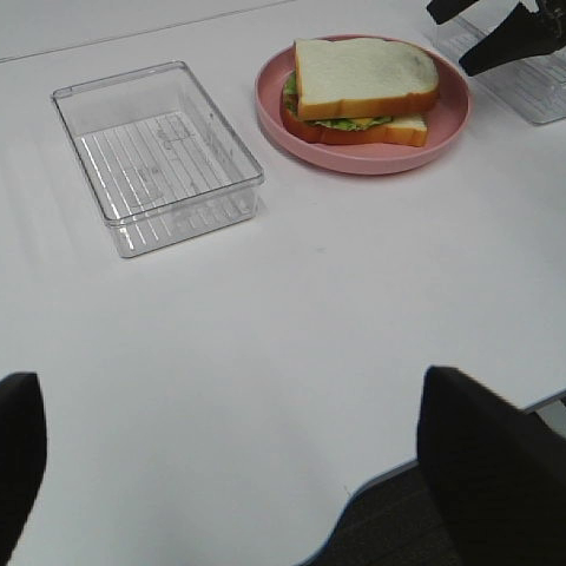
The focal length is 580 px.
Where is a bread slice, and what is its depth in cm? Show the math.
Pixel: (356, 77)
Edges: (297, 80), (436, 74)
Size in pixels = sqrt((436 - 297)^2 + (80 - 74)^2) = 139 px
Real size ≈ 13.1 cm
Depth = focal length * real size / size in pixels = 580 * 13.1 / 139 = 54.7 cm
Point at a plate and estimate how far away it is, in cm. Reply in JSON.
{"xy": [448, 117], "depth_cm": 56.7}
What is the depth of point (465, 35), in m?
0.635
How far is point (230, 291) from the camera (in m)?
0.450
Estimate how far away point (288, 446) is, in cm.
36.9
